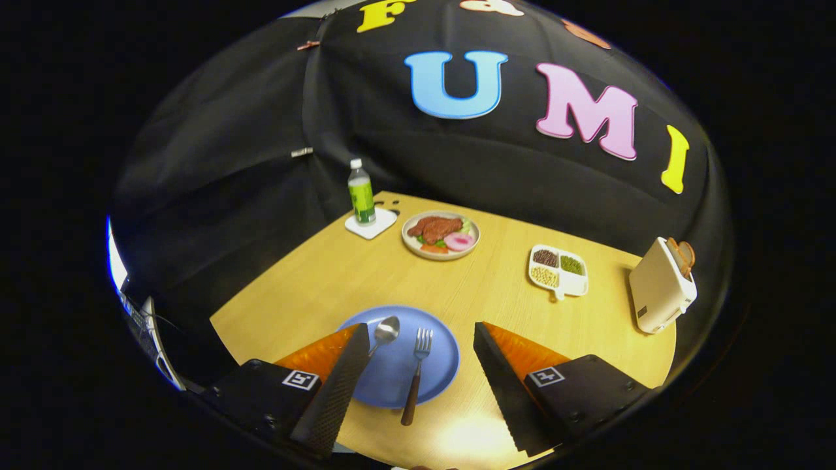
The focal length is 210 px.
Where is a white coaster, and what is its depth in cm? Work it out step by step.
Pixel: (369, 230)
Edges: (348, 230), (396, 216)
Size in the image = √((396 − 348)² + (230 − 216)²) = 50 px
Actual size ≈ 15.2 cm
Distance = focal length × actual size ÷ size in the image = 210 × 15.2 ÷ 50 = 63.8 cm
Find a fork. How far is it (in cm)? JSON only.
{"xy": [425, 333], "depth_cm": 31.4}
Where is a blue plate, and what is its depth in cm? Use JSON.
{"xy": [381, 390], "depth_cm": 22.6}
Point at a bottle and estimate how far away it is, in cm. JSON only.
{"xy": [358, 178], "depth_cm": 52.9}
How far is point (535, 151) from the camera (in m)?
0.520
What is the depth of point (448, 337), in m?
0.303
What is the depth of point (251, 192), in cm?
64.0
